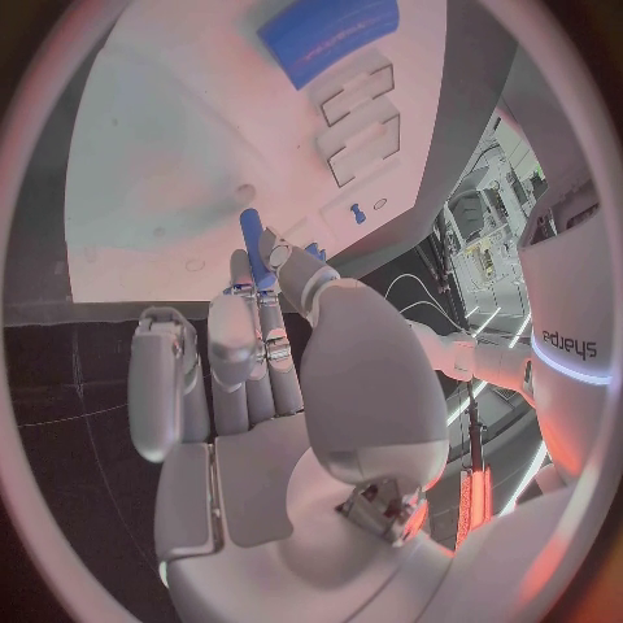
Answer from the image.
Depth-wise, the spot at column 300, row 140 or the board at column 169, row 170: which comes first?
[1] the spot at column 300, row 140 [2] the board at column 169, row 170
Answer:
2
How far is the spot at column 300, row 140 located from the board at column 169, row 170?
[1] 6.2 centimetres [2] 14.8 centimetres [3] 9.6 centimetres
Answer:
3
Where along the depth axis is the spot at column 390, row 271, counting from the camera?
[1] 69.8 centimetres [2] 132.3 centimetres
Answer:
1
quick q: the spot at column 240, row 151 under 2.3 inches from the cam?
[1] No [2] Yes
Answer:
1
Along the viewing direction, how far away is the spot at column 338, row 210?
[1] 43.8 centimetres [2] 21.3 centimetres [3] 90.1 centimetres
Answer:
2
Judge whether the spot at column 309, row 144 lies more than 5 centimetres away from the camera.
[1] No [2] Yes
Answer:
2
